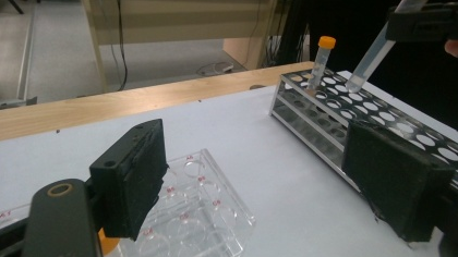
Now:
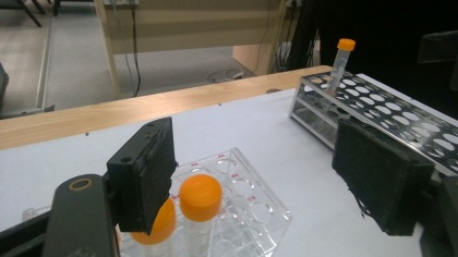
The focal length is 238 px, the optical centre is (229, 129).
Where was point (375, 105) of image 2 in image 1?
[353, 104]
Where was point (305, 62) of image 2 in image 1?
[295, 57]
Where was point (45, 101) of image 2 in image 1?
[27, 93]
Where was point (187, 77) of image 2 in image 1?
[176, 70]
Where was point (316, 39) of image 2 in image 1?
[306, 34]
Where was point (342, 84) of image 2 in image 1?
[323, 82]
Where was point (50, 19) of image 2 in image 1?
[33, 5]
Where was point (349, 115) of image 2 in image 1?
[327, 115]
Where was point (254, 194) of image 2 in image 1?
[220, 198]
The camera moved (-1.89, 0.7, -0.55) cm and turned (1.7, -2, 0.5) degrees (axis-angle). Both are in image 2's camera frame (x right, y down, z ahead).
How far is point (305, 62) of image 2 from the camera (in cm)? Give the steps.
Same point in image 1: (295, 57)
Lens distortion: small
With the camera's turn undone = (295, 57) rotated by (-1.7, 2, -0.5) degrees = (303, 63)
Disparity in x = 303 - 305 = -2 px, too small to triangulate
Estimated depth: about 151.9 cm
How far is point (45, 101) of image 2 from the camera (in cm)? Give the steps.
Same point in image 1: (27, 93)
Lens distortion: small
With the camera's turn undone = (27, 93) rotated by (-1.7, 2, -0.5) degrees = (41, 103)
Disparity in x = 41 - 45 = -4 px, too small to triangulate
Estimated depth: about 150.5 cm
